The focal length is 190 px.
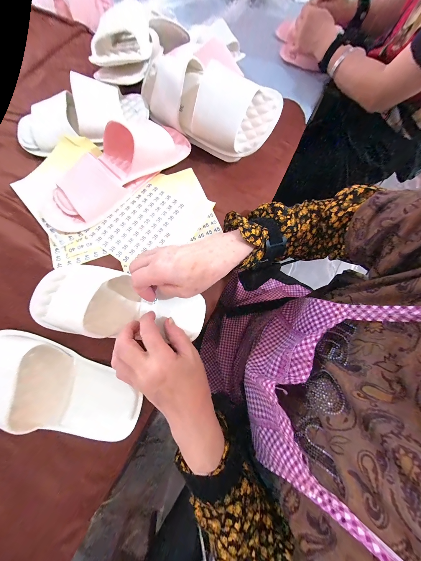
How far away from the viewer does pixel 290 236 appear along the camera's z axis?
0.863ft

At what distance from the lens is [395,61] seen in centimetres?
42.7

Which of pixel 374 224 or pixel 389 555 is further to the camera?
pixel 374 224

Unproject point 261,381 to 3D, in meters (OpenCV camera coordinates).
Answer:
(0.058, 0.115, 0.218)

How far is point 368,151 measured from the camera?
0.633 m

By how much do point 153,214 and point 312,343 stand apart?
29.5 cm

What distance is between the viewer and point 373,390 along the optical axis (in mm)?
165

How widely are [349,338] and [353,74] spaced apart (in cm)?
69.0

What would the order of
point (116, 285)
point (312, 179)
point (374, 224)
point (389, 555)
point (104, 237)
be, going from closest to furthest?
point (389, 555)
point (374, 224)
point (116, 285)
point (104, 237)
point (312, 179)

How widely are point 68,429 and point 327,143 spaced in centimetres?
97.1

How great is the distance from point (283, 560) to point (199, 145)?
56.1 cm

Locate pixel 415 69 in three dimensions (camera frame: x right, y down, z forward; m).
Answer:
(0.448, -0.460, 0.416)

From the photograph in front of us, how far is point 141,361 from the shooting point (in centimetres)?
20.4

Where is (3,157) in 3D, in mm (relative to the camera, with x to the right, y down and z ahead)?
(-380, -227, 351)

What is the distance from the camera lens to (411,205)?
0.638ft

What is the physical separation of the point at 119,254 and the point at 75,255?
0.227ft

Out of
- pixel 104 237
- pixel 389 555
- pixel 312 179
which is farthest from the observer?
pixel 312 179

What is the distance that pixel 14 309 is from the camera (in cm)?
27.0

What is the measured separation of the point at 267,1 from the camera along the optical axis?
68.7 centimetres

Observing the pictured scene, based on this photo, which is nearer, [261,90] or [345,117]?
[261,90]

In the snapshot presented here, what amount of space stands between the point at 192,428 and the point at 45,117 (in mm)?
522

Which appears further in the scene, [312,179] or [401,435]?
[312,179]

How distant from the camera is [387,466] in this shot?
5.36 inches
